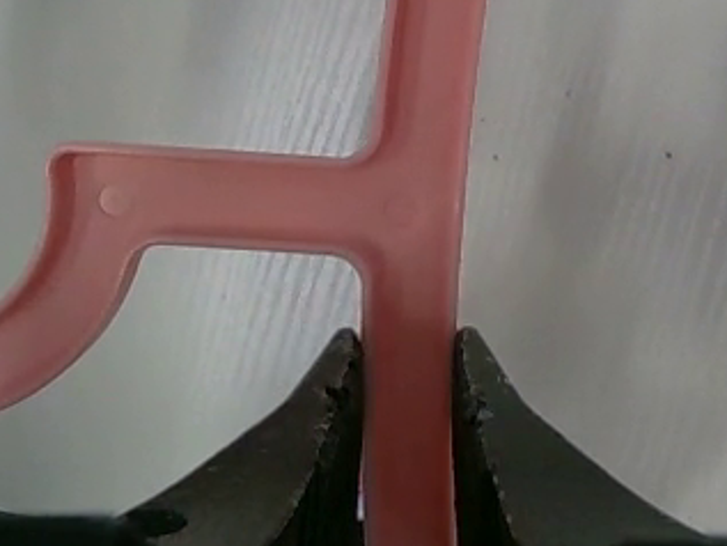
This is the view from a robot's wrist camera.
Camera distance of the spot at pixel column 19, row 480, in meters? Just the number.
0.326
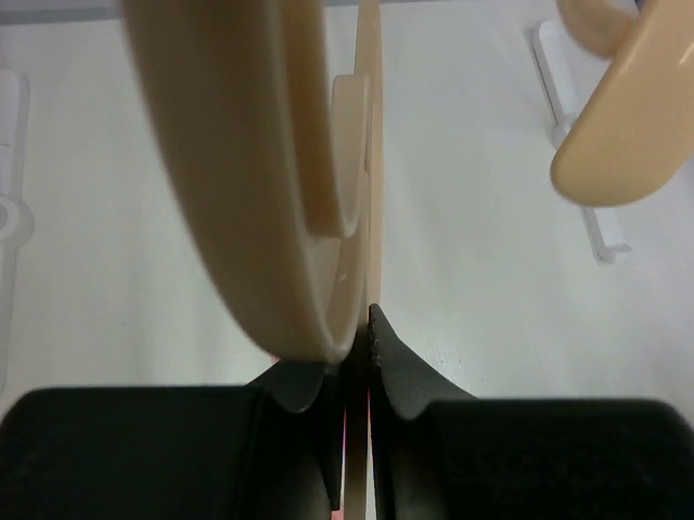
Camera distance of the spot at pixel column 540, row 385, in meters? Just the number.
0.499
